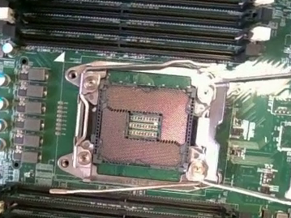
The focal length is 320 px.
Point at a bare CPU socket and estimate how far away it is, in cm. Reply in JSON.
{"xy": [142, 126], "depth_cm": 19.9}
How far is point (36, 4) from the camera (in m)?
0.20
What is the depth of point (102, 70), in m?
0.20
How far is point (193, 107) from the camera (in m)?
0.19
